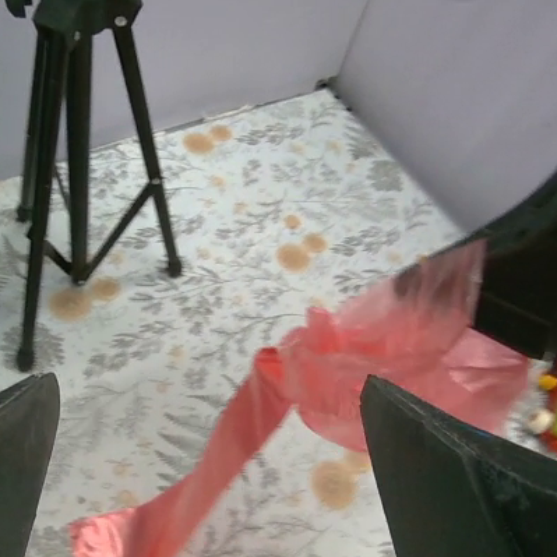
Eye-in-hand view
The gap from the gripper tips to the black tripod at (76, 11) is around 25 centimeters.
